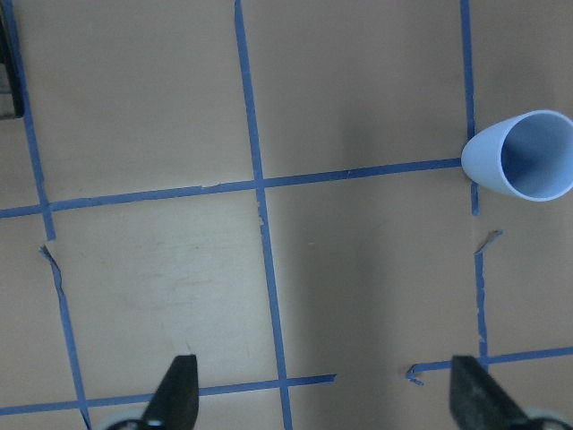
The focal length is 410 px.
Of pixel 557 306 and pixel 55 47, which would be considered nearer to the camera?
pixel 55 47

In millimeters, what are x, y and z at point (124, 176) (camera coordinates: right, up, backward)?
(-182, 42, -454)

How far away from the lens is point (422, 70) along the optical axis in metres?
0.446

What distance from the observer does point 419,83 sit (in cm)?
44.8

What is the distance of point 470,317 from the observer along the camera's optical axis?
1.587 feet

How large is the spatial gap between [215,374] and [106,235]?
204 mm

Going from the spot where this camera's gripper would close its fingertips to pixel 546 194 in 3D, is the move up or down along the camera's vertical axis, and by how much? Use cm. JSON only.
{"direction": "up", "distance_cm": 7.6}

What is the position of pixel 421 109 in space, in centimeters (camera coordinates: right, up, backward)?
(14.3, 11.4, -45.2)

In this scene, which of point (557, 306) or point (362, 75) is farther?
point (557, 306)

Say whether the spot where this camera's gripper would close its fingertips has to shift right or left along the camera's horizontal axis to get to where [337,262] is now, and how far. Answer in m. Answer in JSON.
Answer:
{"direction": "right", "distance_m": 0.041}

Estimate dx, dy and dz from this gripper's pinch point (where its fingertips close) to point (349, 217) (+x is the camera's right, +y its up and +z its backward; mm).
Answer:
(55, 55, -305)

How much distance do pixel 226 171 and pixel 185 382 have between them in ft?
1.126

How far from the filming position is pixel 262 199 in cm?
46.1

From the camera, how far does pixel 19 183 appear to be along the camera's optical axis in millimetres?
453

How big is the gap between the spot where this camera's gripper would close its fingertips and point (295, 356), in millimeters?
342

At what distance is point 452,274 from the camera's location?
47.7 centimetres

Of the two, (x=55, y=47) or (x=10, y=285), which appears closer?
(x=55, y=47)

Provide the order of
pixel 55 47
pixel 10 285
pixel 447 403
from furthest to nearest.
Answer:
pixel 447 403, pixel 10 285, pixel 55 47

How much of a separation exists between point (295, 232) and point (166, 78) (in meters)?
0.217

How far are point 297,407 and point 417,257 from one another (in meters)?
0.227

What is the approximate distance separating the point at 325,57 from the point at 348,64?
0.086 ft

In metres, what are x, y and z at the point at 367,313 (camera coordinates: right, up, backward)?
(0.089, -0.115, -0.481)

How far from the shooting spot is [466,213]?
468 millimetres

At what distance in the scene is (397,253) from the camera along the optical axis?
472mm

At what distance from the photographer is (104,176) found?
1.488 feet

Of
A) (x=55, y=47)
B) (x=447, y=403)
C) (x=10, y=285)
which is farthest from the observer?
(x=447, y=403)

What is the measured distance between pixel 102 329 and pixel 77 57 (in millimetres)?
301
